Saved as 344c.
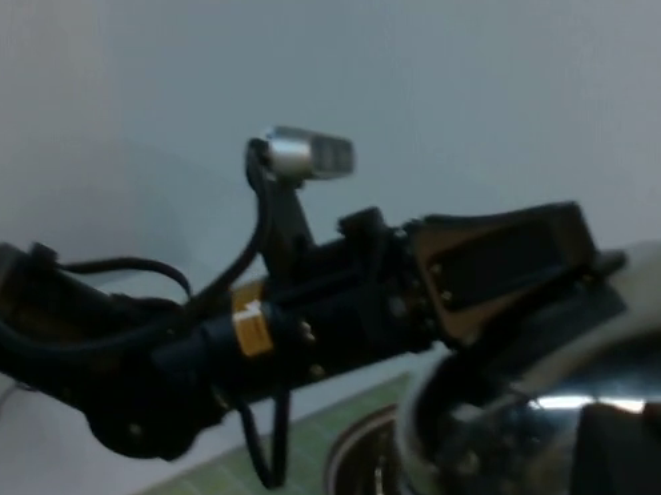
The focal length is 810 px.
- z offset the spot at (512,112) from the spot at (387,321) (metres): 0.343
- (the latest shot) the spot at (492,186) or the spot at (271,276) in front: spot at (271,276)
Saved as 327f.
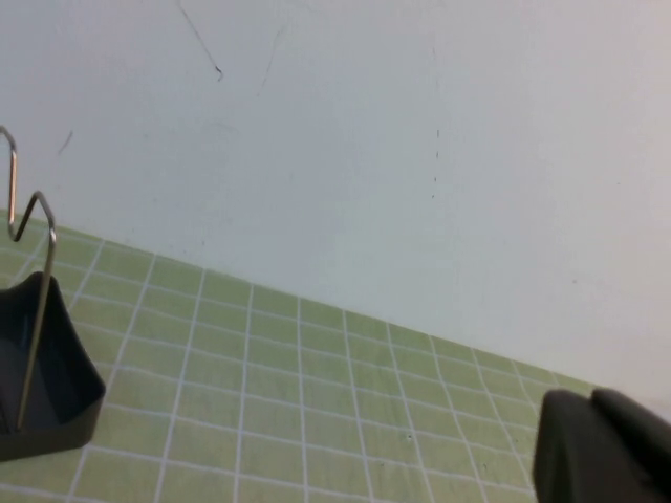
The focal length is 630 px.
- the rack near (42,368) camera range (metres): 0.438
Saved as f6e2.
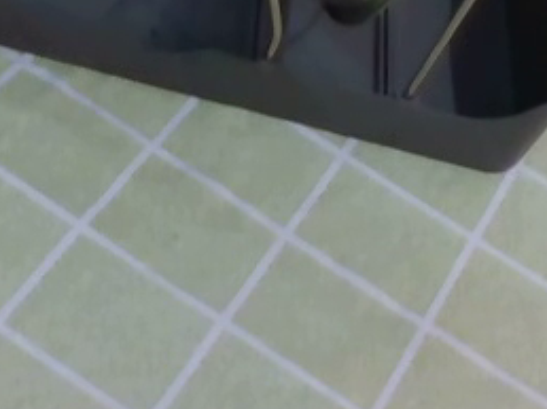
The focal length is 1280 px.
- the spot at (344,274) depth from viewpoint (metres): 0.378
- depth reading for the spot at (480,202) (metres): 0.411
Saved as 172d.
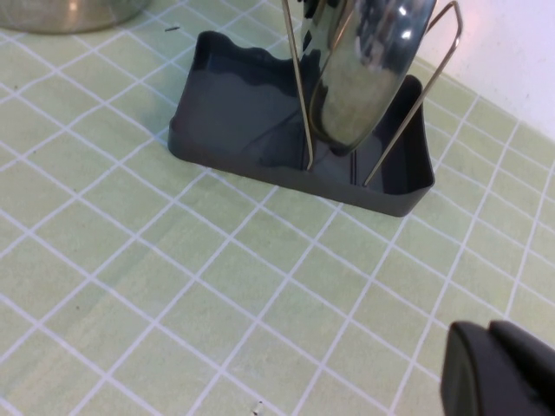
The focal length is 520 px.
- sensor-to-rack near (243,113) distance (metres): 0.439
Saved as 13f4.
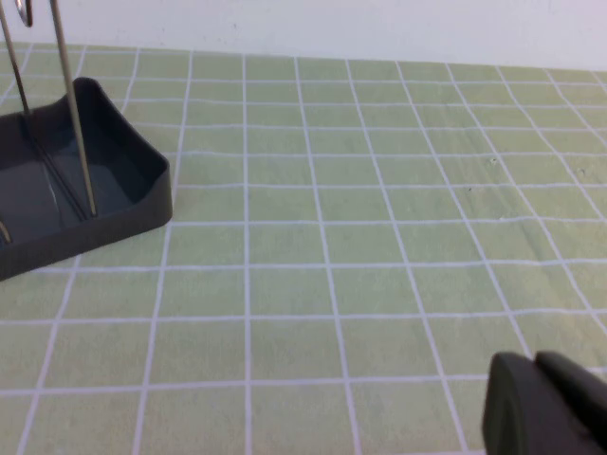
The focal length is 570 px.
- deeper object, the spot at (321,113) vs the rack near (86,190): spot at (321,113)
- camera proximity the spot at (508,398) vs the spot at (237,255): spot at (508,398)
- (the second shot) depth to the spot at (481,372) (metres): 0.638
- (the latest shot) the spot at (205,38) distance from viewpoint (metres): 0.533
